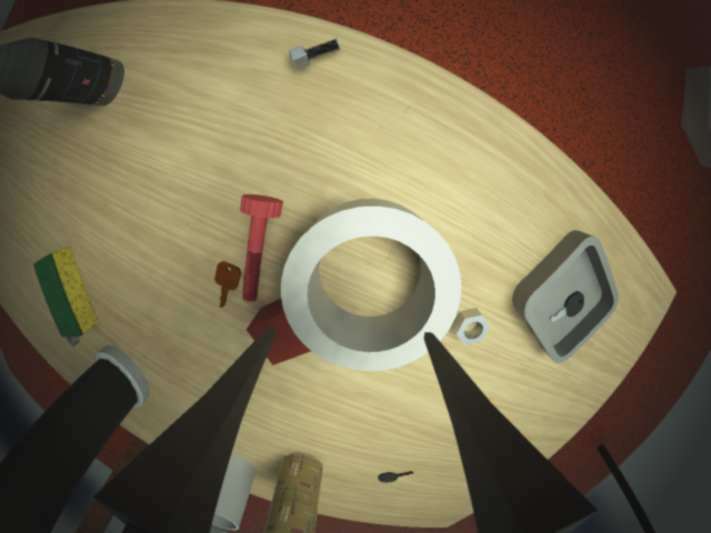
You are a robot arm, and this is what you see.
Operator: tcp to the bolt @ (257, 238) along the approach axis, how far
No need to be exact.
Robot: ~7 cm
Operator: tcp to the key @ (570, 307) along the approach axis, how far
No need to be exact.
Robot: ~8 cm
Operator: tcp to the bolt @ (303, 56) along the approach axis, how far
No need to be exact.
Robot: ~7 cm
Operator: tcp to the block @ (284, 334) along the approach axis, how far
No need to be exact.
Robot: ~6 cm
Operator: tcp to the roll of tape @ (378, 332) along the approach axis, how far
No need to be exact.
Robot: ~7 cm
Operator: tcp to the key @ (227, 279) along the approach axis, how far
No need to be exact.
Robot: ~9 cm
